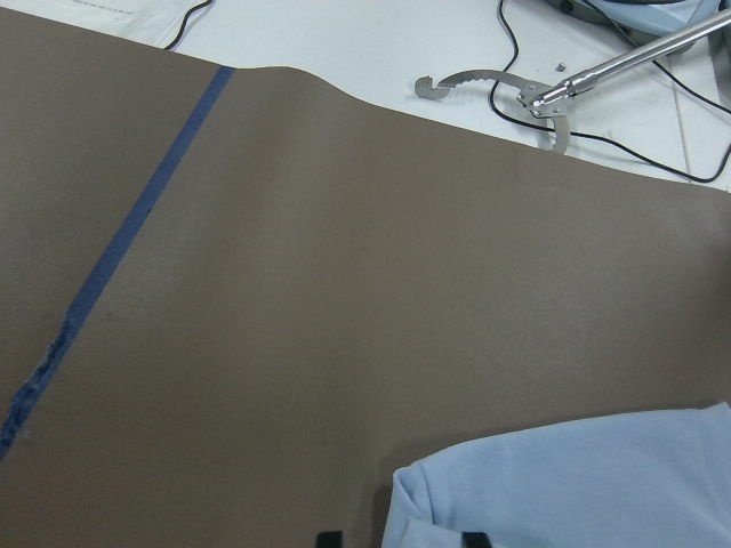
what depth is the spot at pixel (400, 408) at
Roughly 24.4 cm from the viewpoint.
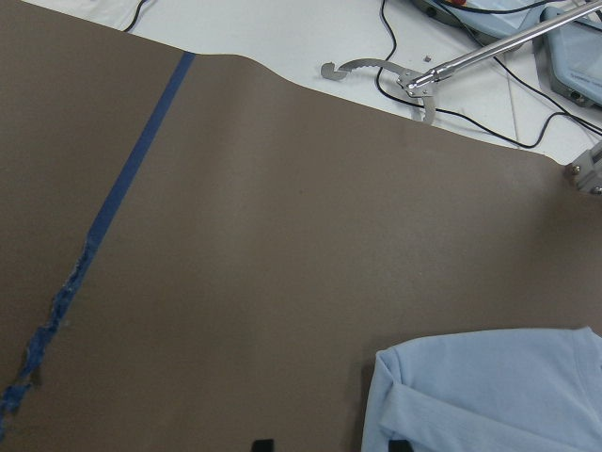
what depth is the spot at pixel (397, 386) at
Roughly 26.1 cm from the viewpoint.
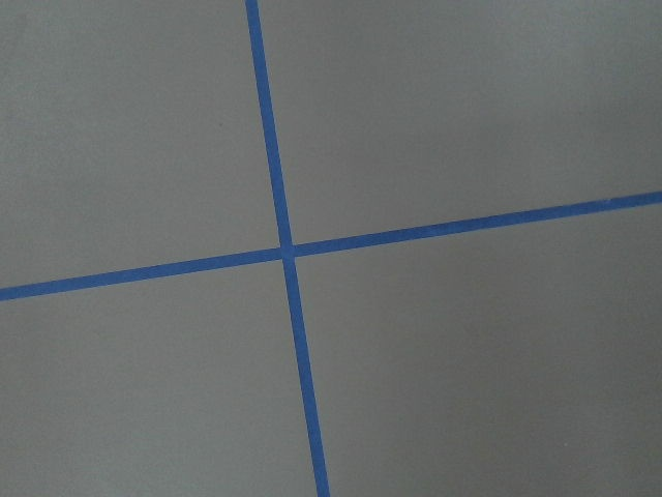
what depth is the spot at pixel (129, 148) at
Roughly 39.7 cm from the viewpoint.
